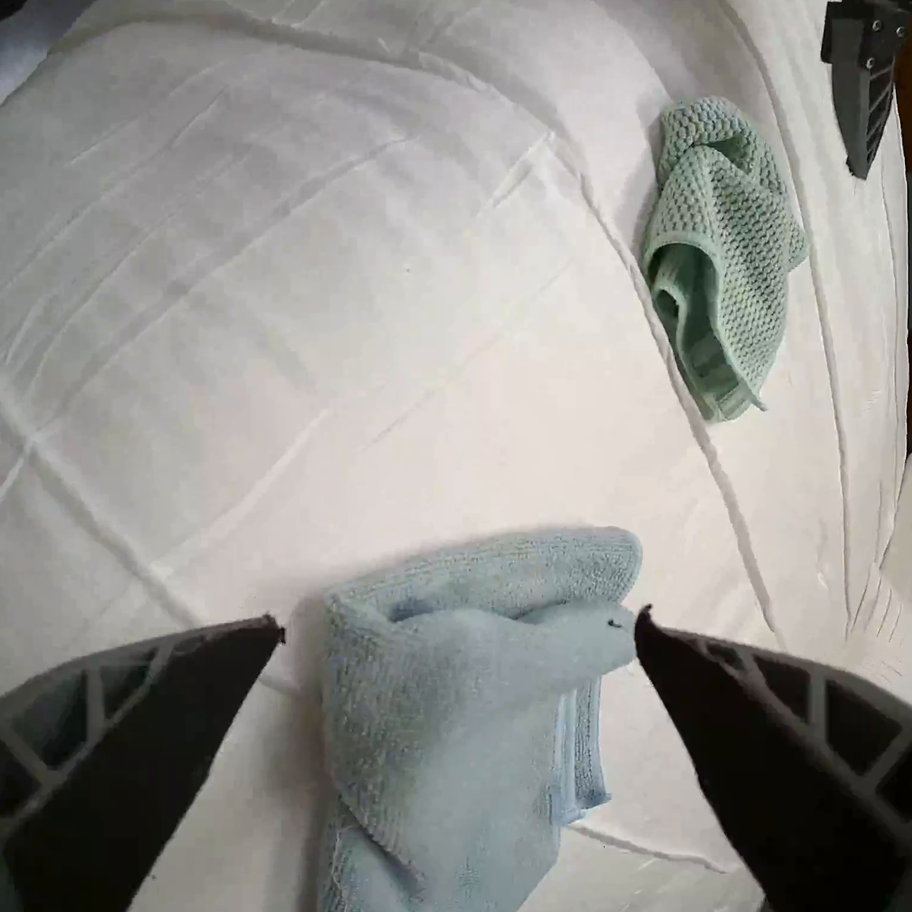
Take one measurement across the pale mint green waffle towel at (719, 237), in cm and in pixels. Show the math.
Actual span ~ 14.4 cm
Edge pixels: (678, 105), (763, 380)
Span in the image = sqrt((763 - 678)**2 + (380 - 105)**2) = 288 px
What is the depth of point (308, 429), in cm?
17.3
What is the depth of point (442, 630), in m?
0.157
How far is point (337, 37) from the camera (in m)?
0.242
